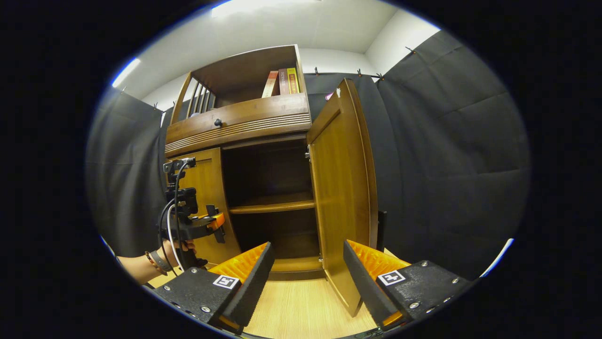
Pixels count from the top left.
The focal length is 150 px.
[request] At which pixel can you see an inner shelf, and how far away, in centimeters?
[reply] [273, 205], 48.6 cm
[request] nearer the camera? the spot at [336, 234] or the spot at [280, 142]
[reply] the spot at [336, 234]
[request] Point to the small knob, then give the depth in centimeters.
[reply] [217, 123], 39.2 cm
[request] Depth reading at the spot at [325, 124]?
[reply] 24.1 cm
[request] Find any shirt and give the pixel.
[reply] not visible
